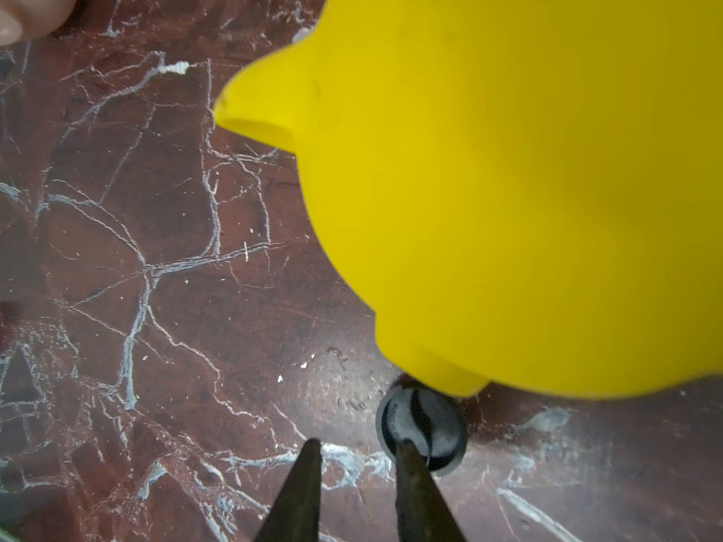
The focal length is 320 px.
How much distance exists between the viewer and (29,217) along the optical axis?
21.6cm

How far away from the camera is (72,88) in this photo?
19.7 centimetres

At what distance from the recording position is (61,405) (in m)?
0.214

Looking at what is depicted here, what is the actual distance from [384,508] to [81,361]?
20.6 centimetres

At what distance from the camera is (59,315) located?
0.211m

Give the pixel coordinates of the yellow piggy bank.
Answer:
(551,187)

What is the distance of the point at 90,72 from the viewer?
0.628 ft

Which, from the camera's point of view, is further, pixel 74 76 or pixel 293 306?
pixel 74 76

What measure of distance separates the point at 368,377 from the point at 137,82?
19.6 centimetres

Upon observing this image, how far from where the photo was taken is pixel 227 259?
0.165 meters

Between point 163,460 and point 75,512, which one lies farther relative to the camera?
point 75,512

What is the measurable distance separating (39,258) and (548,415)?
30.8cm

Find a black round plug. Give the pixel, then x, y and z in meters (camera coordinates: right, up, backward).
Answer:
(422,429), at (0.025, -0.060, -0.133)

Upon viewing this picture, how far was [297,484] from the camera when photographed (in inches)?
2.99

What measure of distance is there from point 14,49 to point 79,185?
10.8 centimetres

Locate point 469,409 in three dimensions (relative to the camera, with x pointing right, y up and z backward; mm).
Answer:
(43, -52, -130)

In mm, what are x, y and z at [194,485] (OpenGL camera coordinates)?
(-94, -112, -179)

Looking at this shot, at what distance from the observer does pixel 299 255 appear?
0.499 ft

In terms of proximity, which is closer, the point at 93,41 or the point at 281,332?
the point at 281,332
